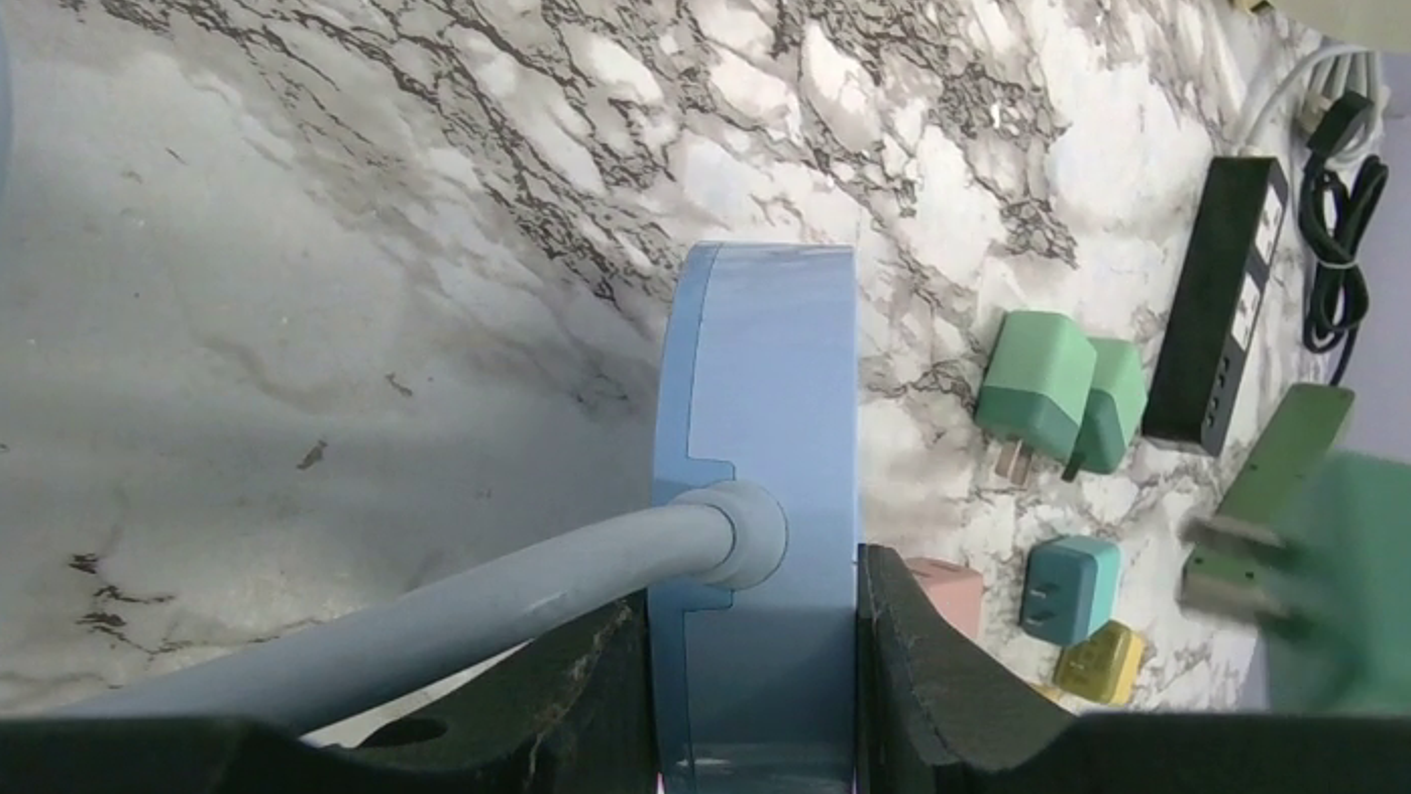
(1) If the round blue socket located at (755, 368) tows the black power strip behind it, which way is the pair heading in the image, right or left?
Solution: left
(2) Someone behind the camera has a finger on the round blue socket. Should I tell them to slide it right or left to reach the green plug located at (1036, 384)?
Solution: right
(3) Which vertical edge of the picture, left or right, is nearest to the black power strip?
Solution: right
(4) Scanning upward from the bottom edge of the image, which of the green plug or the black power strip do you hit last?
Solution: the black power strip
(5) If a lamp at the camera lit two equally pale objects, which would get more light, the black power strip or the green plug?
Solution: the green plug
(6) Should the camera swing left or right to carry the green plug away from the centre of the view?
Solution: left
